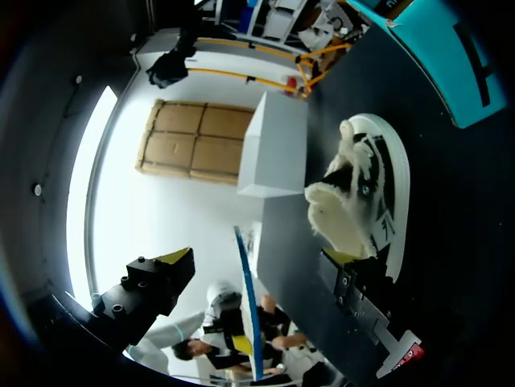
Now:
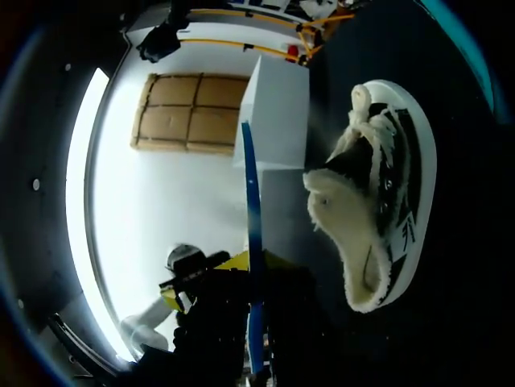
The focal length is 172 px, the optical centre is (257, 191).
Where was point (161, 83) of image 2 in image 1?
[167, 109]
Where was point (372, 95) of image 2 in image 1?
[355, 127]
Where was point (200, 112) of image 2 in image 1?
[204, 141]
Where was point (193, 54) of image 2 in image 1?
[199, 83]
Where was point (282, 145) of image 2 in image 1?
[284, 172]
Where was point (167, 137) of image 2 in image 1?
[171, 163]
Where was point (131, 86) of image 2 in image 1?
[138, 109]
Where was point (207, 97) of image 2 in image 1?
[210, 126]
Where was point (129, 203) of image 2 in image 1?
[131, 225]
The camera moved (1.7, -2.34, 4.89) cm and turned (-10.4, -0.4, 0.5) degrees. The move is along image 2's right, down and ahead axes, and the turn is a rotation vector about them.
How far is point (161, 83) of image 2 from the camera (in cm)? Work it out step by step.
Same point in image 1: (167, 109)
Lens distortion: too large to triangulate
Depth by eye ≈ 124.8 cm
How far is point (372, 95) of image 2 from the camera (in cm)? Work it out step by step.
Same point in image 1: (355, 127)
Lens distortion: too large to triangulate
Depth by eye ≈ 12.9 cm
